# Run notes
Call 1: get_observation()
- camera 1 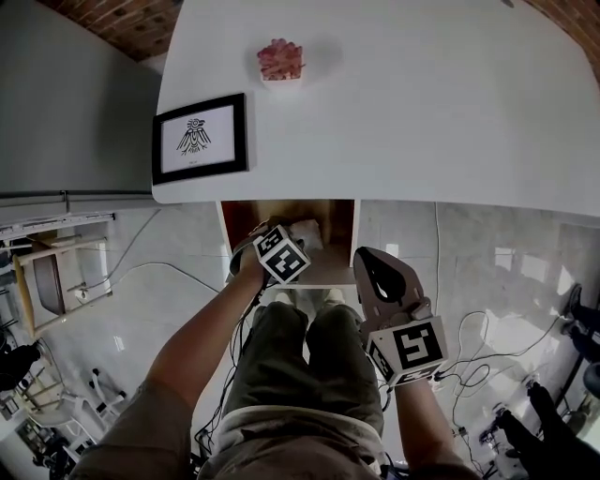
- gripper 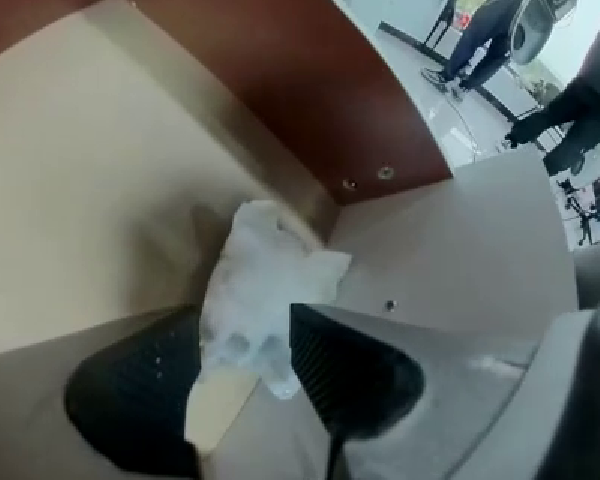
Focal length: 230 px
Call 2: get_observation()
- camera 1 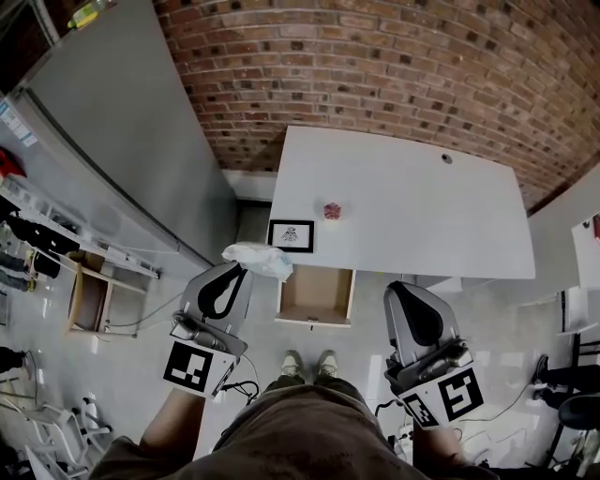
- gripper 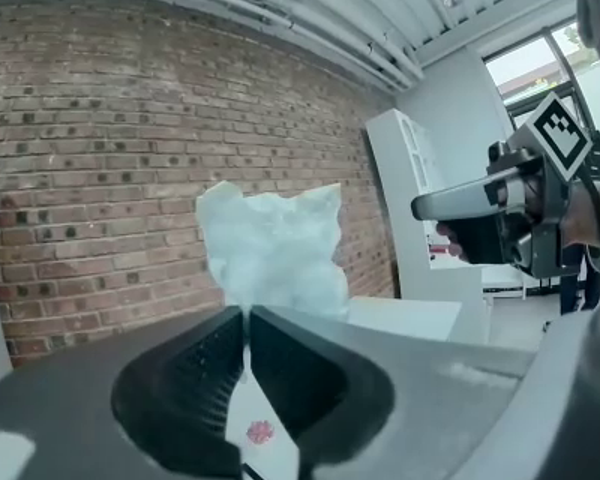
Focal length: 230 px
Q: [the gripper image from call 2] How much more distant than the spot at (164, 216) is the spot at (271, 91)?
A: About 38.6 cm.
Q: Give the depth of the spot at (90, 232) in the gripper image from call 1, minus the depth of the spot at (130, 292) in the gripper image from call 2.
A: -52.1 cm.
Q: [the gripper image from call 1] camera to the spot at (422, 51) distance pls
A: About 181.2 cm.
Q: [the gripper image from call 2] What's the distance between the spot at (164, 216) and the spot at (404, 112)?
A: About 283.9 cm.
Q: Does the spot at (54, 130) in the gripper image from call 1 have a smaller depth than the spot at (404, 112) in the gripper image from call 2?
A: Yes.
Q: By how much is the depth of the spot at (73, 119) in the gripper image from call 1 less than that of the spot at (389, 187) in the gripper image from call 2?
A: 153.4 cm.
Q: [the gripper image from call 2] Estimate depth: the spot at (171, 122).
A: About 70.0 cm.
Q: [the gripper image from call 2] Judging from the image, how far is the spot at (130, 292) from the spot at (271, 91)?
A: About 118.1 cm.
